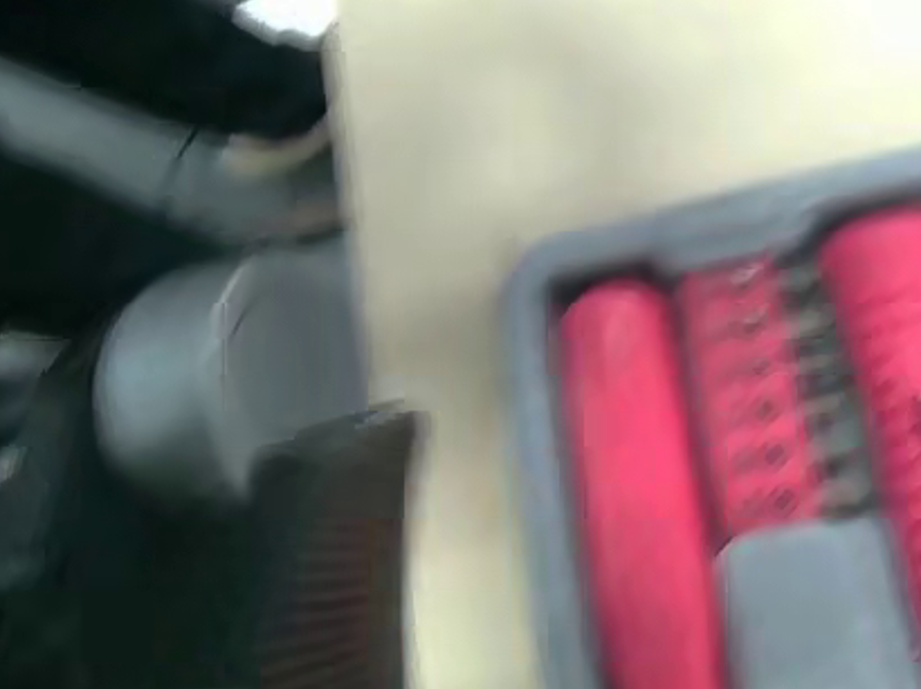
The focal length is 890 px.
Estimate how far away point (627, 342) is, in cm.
16.2
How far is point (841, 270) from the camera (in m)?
0.159
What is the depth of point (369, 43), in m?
0.210
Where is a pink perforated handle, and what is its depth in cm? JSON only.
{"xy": [636, 483], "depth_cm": 15.6}
